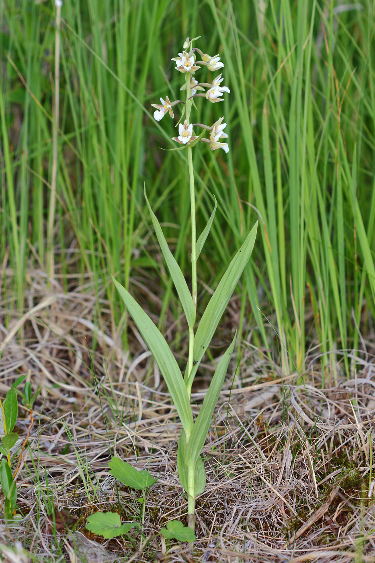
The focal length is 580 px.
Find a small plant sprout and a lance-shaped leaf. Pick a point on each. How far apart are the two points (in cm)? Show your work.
Small plant sprout: at (185, 294), depth ~ 40.9 cm
Lance-shaped leaf: at (220, 301), depth ~ 41.2 cm
Offset across the image ~ 2.6 cm
Depth offset = 41.2 - 40.9 = 0.3 cm
Distance = sqrt(offset across the image**2 + depth offset**2) = sqrt(2.6**2 + 0.3**2) = 2.6 cm
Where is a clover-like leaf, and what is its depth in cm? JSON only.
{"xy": [109, 524], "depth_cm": 38.3}
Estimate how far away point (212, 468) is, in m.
0.469
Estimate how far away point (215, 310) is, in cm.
41.4
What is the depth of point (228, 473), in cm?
45.3
